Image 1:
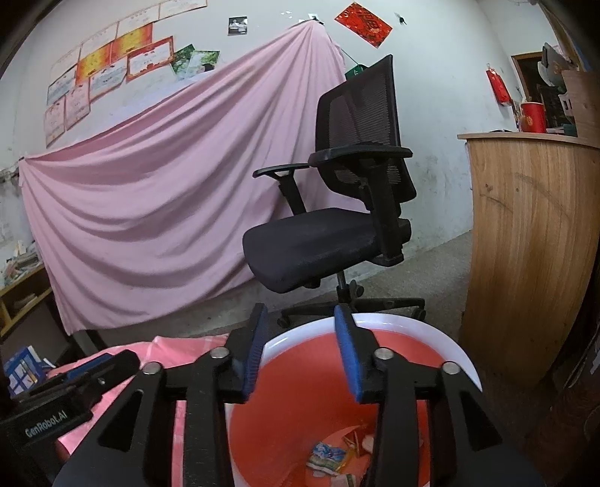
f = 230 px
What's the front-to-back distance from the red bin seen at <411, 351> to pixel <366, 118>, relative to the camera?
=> The depth gap between the red bin seen at <411, 351> and the farther pixel <366, 118> is 13.9 inches.
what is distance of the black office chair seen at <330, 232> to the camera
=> Relative to the camera, the black office chair seen at <330, 232> sits at a depth of 23.2 inches.
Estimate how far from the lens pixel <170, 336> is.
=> The distance from the camera to pixel <170, 336> is 43.0 inches.
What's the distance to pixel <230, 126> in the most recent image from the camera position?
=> By my estimate, pixel <230, 126> in the most recent image is 34.1 inches from the camera.
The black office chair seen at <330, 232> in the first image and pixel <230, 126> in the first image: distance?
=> Pixel <230, 126> in the first image lies at a distance from the black office chair seen at <330, 232> in the first image of about 26.6 inches.
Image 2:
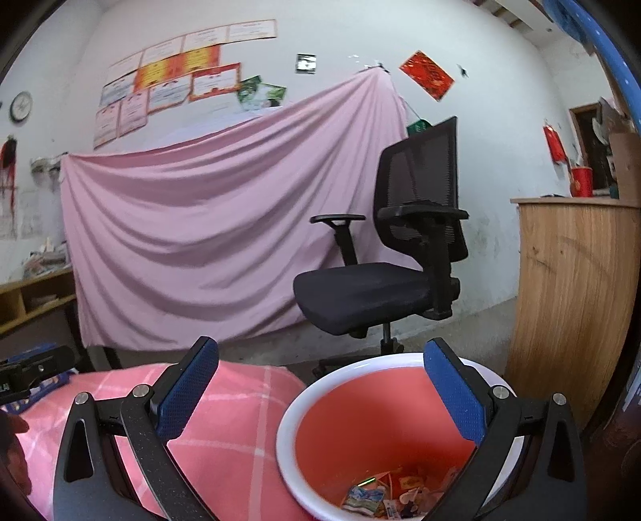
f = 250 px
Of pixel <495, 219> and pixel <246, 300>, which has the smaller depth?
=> Measured from the camera, the closer of pixel <495, 219> and pixel <246, 300> is pixel <246, 300>.
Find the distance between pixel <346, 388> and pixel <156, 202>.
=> The real-world distance between pixel <346, 388> and pixel <156, 202> is approximately 43.2 inches.
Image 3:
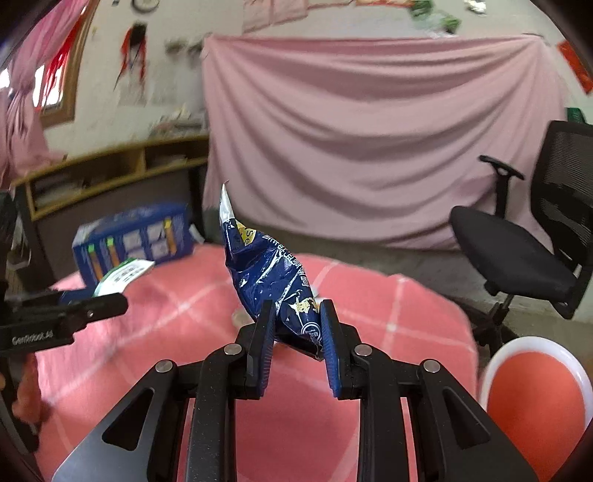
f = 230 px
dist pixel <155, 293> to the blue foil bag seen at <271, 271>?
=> The Euclidean distance from pixel <155, 293> to the blue foil bag seen at <271, 271> measures 7.6 inches.
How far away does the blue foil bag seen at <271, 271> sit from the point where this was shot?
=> From the lens, the blue foil bag seen at <271, 271> is about 5.5 inches away.
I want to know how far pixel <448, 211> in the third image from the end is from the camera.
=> The range from the camera to pixel <448, 211> in the third image from the end is 53.0 inches.
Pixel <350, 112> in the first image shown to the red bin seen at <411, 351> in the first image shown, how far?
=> A straight line from pixel <350, 112> in the first image shown to the red bin seen at <411, 351> in the first image shown would be 28.7 inches long.
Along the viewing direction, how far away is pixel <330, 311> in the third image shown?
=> The distance between the lens and pixel <330, 311> in the third image shown is 4.2 inches.
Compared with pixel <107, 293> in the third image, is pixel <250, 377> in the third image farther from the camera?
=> No.
